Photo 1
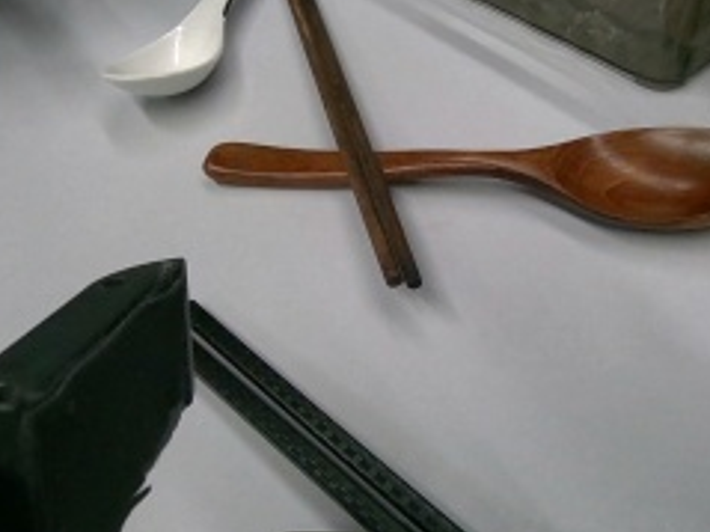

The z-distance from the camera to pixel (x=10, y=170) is 0.254 m.
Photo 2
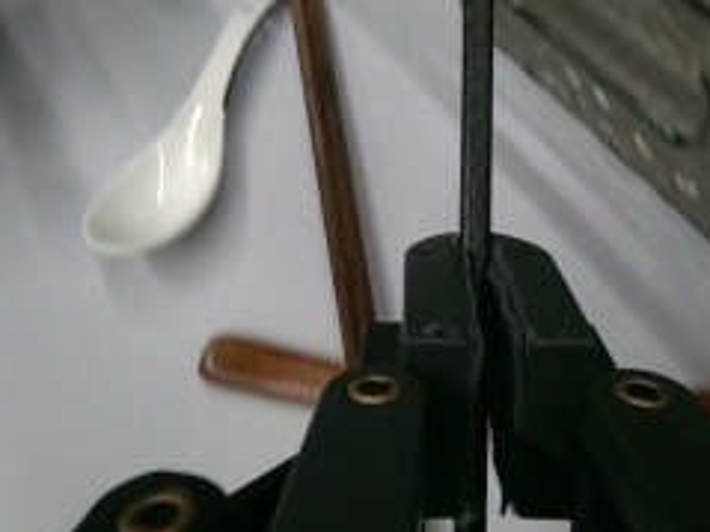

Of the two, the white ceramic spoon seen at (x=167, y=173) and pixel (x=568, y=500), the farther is the white ceramic spoon seen at (x=167, y=173).
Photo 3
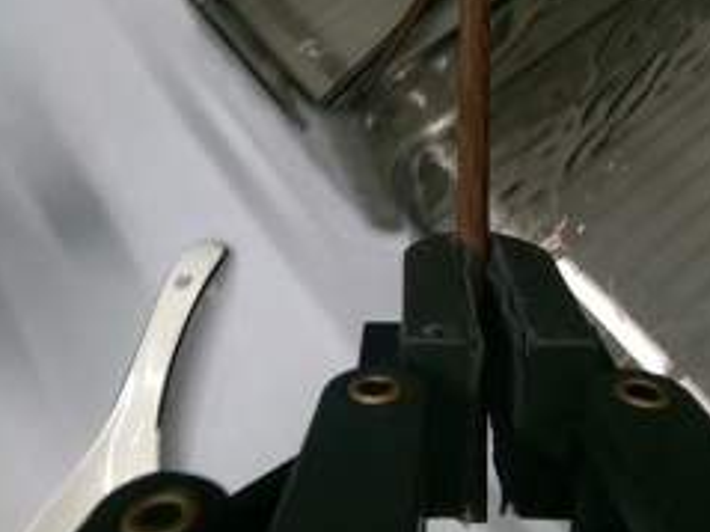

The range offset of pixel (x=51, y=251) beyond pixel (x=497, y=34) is 0.092 m.
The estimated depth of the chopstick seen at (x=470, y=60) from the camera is 0.089 m.
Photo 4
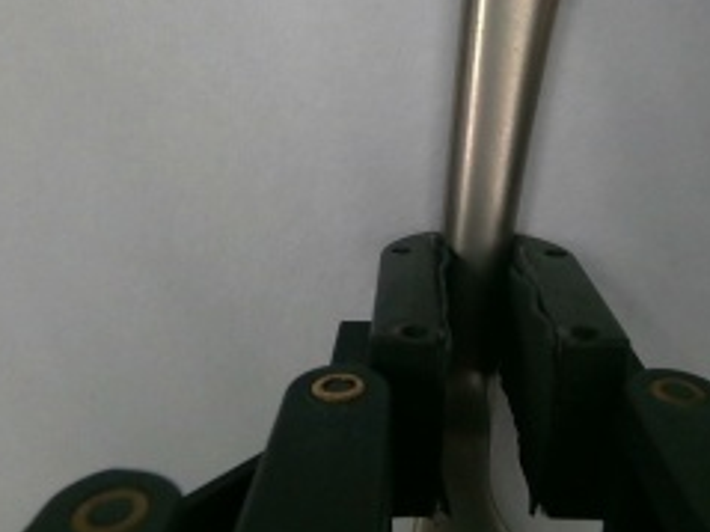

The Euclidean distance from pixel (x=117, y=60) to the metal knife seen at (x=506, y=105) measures 0.058 m.
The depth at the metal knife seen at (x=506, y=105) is 0.078 m.
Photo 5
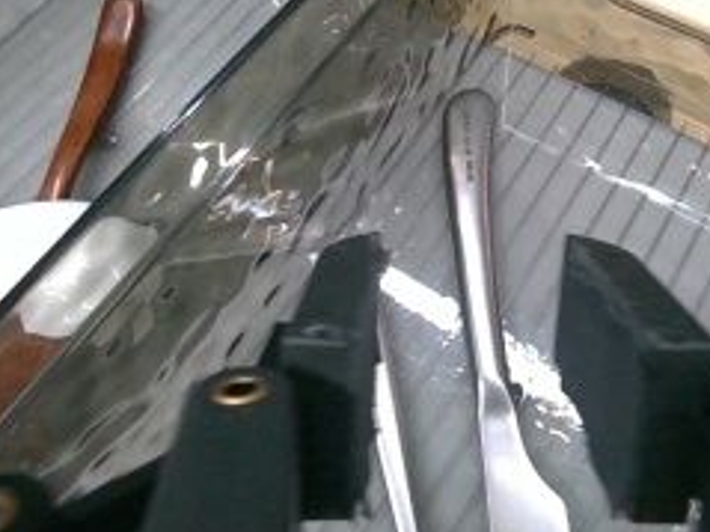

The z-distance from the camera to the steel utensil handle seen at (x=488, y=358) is 0.194 m.
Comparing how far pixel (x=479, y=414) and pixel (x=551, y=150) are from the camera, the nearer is pixel (x=479, y=414).
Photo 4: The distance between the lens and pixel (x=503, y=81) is 0.077 m.
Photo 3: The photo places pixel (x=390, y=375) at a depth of 0.071 m.
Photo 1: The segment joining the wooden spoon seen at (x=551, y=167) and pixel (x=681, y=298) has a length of 0.053 m.
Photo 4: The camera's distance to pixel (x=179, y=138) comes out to 0.099 m.
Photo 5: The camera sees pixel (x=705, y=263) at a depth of 0.198 m.
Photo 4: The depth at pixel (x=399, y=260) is 0.082 m.
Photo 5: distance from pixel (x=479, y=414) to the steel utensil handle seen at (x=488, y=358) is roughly 0.017 m
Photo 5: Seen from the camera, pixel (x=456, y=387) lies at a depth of 0.193 m.
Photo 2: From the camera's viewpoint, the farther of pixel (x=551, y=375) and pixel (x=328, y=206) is pixel (x=328, y=206).
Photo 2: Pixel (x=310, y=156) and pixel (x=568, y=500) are 0.178 m apart.
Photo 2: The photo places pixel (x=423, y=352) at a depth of 0.074 m.
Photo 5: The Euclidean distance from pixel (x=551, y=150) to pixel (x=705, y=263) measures 0.063 m.
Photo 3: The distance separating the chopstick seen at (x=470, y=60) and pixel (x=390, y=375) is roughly 0.046 m.
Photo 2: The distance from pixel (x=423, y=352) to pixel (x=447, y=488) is 0.016 m.
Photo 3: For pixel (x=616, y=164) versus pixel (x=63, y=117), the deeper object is pixel (x=63, y=117).
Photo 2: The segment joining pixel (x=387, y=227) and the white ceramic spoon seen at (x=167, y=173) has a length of 0.084 m.
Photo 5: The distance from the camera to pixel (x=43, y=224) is 0.211 m.
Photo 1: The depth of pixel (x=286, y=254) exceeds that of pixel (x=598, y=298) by 0.030 m.
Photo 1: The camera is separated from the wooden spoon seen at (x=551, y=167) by 0.191 m.
